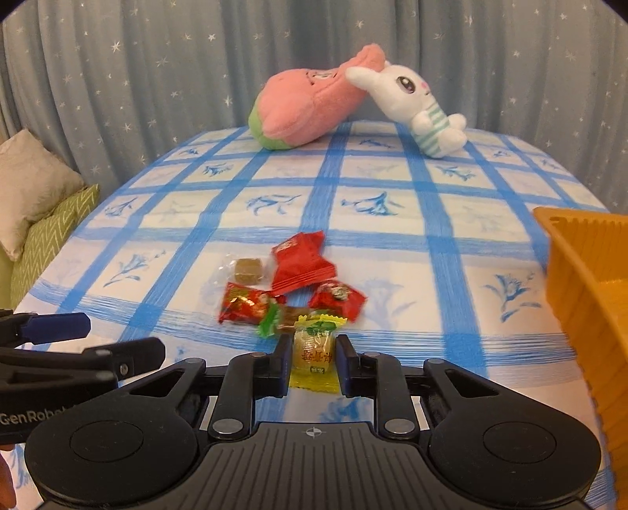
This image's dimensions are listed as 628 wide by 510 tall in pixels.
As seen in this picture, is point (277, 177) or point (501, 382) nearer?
point (501, 382)

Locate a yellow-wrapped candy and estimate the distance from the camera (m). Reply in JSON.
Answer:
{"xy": [314, 351], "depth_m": 0.130}

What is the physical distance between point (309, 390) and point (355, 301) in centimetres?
6.9

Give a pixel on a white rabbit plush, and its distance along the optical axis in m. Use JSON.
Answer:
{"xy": [412, 106], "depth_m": 0.328}

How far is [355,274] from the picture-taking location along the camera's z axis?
0.221 meters

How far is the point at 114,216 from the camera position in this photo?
1.099 ft

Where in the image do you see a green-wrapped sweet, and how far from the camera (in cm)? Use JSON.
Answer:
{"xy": [271, 320], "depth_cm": 17.9}

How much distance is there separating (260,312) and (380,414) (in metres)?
0.133

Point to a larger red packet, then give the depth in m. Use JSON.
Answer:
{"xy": [300, 263], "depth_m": 0.205}

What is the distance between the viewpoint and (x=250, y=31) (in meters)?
0.481

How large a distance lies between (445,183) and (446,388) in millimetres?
314

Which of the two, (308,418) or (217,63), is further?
(217,63)

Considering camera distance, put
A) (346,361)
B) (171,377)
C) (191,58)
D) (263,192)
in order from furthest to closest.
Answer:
(191,58)
(263,192)
(346,361)
(171,377)

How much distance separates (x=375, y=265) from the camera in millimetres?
227

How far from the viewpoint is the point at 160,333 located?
19.2 cm

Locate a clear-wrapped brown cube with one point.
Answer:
[247,270]

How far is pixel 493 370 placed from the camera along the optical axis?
0.149 m

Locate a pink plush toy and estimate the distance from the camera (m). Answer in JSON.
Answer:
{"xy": [310, 104], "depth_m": 0.363}

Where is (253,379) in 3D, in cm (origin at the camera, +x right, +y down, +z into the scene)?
(-1.7, 3.1, 8.0)

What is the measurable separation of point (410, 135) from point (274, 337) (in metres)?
0.454

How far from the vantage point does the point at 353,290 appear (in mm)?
199

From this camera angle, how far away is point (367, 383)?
9.0 cm

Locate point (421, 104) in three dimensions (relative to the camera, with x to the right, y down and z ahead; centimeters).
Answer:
(14.6, -22.7, 33.3)
